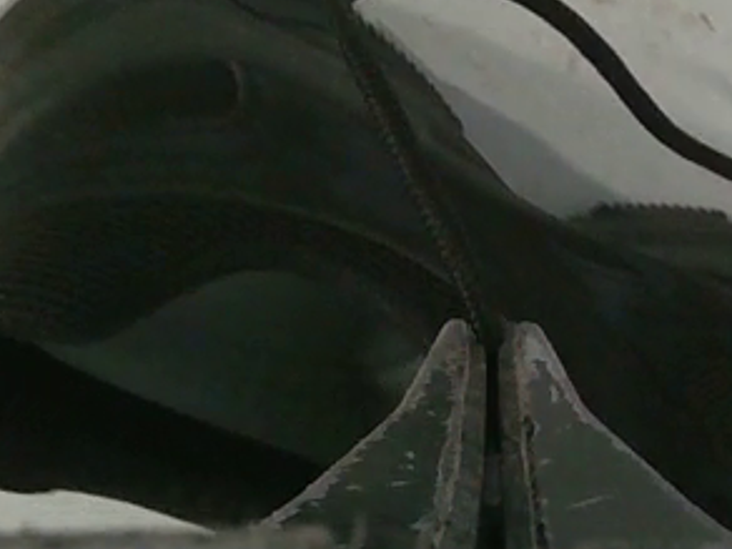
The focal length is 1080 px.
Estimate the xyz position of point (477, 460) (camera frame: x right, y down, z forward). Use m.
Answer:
(0.010, 0.017, 0.098)

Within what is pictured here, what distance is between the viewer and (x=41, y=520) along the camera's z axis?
0.310m

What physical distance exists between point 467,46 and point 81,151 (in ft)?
0.348

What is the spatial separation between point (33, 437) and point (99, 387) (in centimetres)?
1.5

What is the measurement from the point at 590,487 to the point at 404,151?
0.115 metres

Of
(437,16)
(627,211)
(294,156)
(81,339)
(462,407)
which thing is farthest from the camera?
(627,211)

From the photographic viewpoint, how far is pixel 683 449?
0.637 feet

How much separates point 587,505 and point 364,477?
0.064 feet

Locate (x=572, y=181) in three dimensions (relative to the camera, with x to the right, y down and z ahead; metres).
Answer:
(0.051, -0.023, 0.263)

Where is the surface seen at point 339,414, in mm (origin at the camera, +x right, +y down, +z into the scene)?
(-4, 27, 215)

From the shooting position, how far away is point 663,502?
0.275ft

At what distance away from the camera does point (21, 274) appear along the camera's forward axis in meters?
0.155

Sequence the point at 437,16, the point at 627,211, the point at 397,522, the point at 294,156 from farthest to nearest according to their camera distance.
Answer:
the point at 627,211 > the point at 437,16 > the point at 294,156 > the point at 397,522

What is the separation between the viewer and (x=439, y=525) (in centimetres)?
8.1

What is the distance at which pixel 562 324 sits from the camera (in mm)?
191

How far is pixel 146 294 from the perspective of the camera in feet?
0.529

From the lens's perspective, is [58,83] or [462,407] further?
[58,83]

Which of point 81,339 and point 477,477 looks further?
point 81,339

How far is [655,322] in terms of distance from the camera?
20.1cm

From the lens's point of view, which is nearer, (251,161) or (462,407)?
(462,407)

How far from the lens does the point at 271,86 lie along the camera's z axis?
0.625 feet
